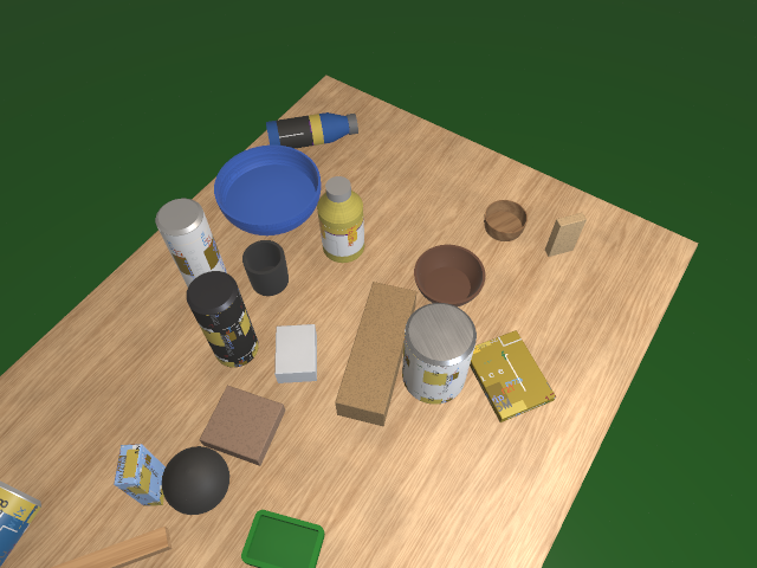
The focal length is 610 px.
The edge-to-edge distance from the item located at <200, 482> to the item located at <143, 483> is 8 millimetres.
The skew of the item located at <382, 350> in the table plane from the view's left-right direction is 75°.
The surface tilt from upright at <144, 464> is 0°.
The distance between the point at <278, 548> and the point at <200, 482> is 105 millimetres.
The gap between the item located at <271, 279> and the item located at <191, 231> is 29 millimetres.
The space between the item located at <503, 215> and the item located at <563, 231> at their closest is 36 millimetres.
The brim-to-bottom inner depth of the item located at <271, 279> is 50 millimetres.
